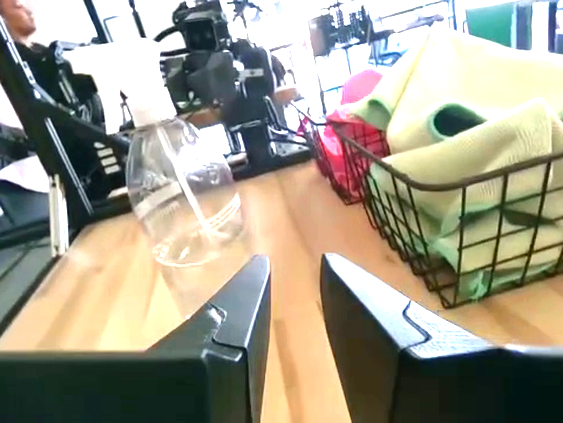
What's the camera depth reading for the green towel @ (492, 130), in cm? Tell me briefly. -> 24.3 cm.
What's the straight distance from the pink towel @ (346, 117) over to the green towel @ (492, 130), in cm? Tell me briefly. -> Around 19.4 cm.
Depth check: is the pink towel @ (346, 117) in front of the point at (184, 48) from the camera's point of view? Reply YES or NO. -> YES
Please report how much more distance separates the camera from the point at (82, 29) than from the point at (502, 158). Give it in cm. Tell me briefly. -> Something like 285.1 cm.
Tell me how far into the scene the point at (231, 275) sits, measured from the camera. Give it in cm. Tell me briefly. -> 31.9 cm or so.
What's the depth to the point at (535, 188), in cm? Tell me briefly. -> That's 25.3 cm.
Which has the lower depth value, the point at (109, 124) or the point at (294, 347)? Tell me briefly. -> It looks like the point at (109, 124) is nearer.
